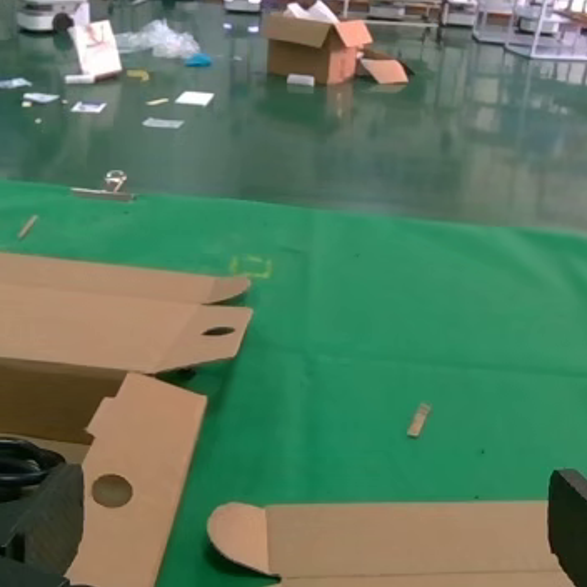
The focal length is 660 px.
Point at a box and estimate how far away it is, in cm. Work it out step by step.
Pixel: (312, 49)
Opposite edges: (269, 46), (357, 53)
Size in the image = √((357 - 269)² + (53 - 46)²) = 88 px
Actual size ≈ 56.6 cm
Distance from the camera = focal length · actual size / size in the image = 660 · 56.6 / 88 = 424.5 cm
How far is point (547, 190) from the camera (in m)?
2.846
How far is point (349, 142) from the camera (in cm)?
323.8
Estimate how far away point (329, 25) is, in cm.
398.9
